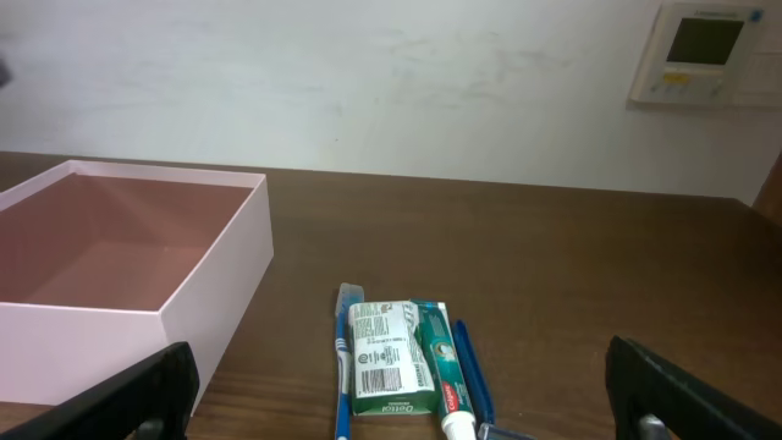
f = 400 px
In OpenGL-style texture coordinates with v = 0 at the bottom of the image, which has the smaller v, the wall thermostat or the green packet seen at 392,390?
the green packet

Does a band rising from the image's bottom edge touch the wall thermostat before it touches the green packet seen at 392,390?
no

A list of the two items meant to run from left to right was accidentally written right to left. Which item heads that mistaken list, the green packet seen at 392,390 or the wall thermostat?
the wall thermostat

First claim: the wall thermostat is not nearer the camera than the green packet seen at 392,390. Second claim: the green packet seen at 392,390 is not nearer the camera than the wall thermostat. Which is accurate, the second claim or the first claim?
the first claim

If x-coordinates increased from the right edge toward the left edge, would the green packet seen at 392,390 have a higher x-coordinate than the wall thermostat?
yes

